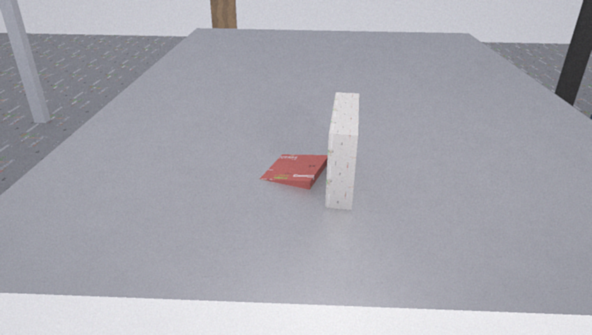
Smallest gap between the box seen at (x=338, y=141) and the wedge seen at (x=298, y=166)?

0.5 cm

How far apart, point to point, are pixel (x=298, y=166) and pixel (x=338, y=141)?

17.4 cm

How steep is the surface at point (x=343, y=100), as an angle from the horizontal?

0°

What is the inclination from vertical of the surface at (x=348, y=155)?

0°

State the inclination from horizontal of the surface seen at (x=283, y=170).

10°

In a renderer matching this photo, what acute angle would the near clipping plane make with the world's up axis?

29°

